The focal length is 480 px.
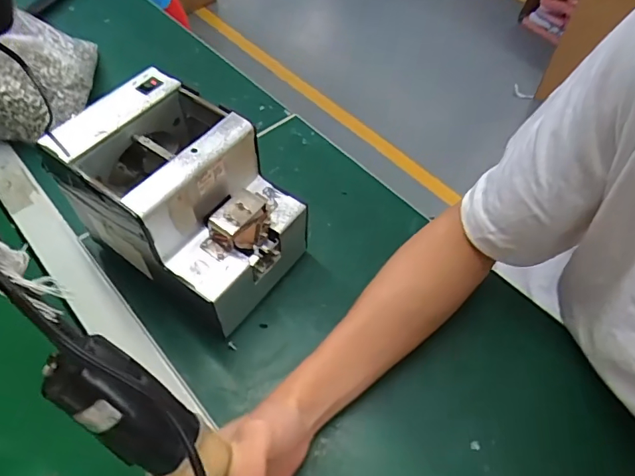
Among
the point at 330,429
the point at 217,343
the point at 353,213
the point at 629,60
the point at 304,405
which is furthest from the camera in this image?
the point at 353,213

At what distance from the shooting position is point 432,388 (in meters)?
0.41

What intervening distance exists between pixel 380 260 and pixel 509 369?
0.513 ft

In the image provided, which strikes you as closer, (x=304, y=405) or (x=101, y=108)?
(x=304, y=405)

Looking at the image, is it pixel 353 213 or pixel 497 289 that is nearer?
pixel 497 289

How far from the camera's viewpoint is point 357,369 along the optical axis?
37.1cm

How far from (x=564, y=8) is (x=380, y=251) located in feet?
5.98

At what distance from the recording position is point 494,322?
43.8cm

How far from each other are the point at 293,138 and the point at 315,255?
0.579 ft

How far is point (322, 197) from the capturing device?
0.54 metres

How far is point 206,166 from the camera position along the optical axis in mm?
367

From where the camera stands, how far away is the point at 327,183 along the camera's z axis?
0.54 m

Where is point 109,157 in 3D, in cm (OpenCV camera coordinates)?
(-17.4, -6.7, 40.1)

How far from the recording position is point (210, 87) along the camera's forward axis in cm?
66.1

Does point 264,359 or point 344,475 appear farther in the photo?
point 264,359

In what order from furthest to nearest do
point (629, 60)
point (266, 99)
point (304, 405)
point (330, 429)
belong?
point (266, 99)
point (330, 429)
point (304, 405)
point (629, 60)

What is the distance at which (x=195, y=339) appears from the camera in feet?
1.41

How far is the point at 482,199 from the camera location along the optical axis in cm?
39.3

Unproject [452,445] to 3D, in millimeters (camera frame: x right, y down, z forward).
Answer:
(110, 168, 388)

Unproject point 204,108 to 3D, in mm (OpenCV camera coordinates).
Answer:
(-97, -112, 412)

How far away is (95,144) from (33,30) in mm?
307

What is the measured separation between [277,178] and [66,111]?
263 millimetres

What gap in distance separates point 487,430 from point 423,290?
0.415 ft
